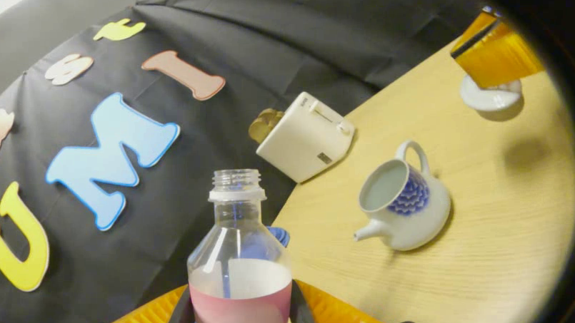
Let me know the depth of the surface at (221, 264). -> roughly 9.8 centimetres
Let me know the depth of the surface at (331, 96). -> roughly 66.9 centimetres
Let me know the depth of the surface at (261, 164). -> roughly 66.3 centimetres
